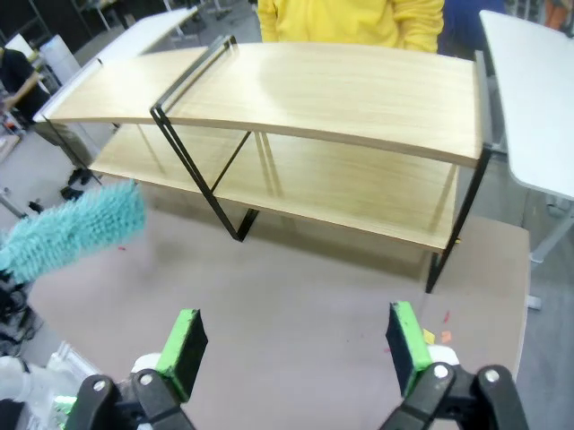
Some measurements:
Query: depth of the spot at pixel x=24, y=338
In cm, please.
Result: approximately 156.4 cm
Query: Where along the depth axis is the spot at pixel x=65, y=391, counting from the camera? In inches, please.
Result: approximately 24.9 in
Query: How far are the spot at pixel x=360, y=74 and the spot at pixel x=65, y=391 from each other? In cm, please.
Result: approximately 97.2 cm
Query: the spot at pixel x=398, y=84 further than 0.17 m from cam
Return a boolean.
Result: true
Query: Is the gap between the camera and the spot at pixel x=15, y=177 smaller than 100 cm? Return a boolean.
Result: false
